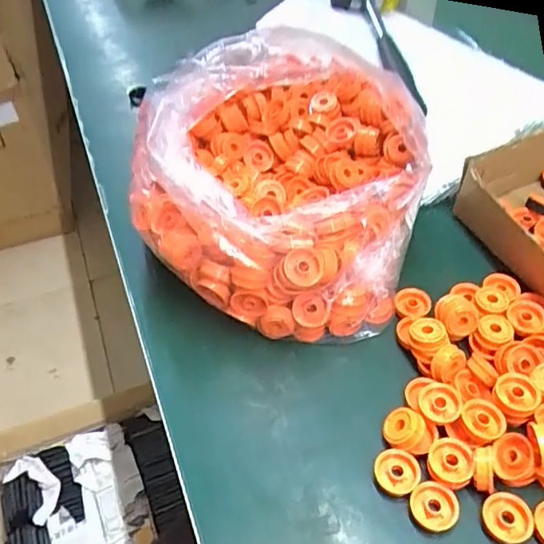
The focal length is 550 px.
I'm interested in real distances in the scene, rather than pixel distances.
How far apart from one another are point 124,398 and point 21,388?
45.1cm

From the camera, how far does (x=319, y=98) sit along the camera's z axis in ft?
1.520

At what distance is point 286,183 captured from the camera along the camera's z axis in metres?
0.436

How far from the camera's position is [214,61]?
1.096 ft

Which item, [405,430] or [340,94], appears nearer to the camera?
[405,430]

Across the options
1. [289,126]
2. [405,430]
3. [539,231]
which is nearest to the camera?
[405,430]

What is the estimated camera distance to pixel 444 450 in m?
0.324

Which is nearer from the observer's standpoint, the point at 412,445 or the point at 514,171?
the point at 412,445

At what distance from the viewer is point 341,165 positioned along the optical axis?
437mm

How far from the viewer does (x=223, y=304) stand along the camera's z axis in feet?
1.247

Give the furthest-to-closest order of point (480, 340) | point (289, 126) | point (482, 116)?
point (482, 116), point (289, 126), point (480, 340)

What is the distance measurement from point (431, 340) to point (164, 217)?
7.72 inches

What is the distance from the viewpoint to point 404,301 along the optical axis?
0.401 metres

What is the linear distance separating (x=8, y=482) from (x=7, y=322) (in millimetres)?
510

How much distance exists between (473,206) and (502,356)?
0.424ft

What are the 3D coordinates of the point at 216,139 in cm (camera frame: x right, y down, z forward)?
(-4.7, -11.3, 46.9)

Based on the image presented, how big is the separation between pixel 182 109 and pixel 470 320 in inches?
9.36

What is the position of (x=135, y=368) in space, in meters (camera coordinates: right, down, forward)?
(-0.350, 0.248, 1.419)

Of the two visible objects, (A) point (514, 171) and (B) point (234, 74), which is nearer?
(B) point (234, 74)

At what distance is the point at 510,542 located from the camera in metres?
0.300

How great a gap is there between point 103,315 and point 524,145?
3.839 ft

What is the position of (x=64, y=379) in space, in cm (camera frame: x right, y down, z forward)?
(-48.7, 25.2, 130.1)

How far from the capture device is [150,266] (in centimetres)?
49.8
